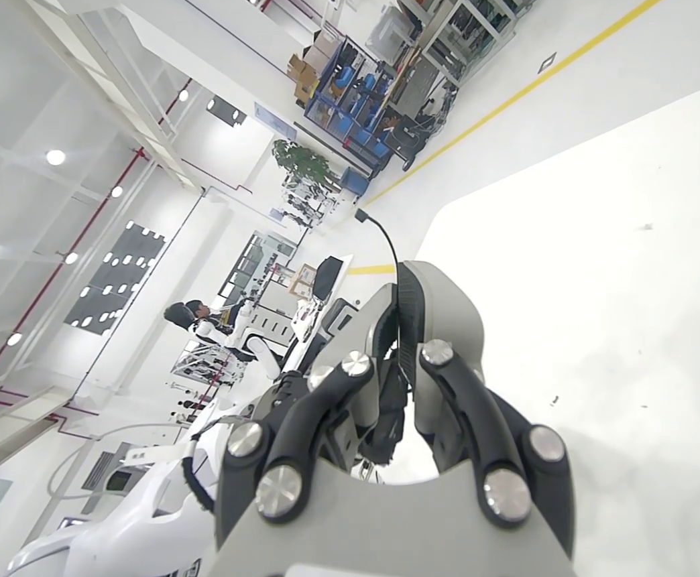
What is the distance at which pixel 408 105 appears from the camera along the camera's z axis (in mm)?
3577

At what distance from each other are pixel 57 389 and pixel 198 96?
5.731m

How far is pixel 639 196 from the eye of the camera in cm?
29.0

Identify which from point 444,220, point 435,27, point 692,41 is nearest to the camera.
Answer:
point 444,220

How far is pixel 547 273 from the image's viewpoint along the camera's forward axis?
0.362 meters

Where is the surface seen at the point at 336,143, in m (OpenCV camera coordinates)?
(-0.167, -2.251, 4.646)

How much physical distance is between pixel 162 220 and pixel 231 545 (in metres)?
7.339

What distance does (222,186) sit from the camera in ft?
20.809

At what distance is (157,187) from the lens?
6375 millimetres

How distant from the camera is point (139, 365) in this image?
6.119 m

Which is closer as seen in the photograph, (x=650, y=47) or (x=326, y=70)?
(x=650, y=47)

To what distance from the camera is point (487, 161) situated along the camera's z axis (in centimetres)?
206.1

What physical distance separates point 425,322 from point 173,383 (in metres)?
7.034

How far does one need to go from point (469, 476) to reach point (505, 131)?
101.42 inches

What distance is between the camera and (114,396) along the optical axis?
6.009 metres

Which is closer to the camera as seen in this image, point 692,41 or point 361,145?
point 692,41

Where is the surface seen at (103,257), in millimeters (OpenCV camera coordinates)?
(-4295, -583, 6122)

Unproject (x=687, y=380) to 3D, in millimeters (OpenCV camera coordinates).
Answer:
(264, 72, 197)

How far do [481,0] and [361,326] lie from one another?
174.99 inches

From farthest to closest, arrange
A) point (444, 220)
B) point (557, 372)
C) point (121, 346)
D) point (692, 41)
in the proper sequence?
1. point (121, 346)
2. point (692, 41)
3. point (444, 220)
4. point (557, 372)

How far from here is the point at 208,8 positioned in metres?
4.143

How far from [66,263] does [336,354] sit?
7.560m

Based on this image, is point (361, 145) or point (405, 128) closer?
point (405, 128)
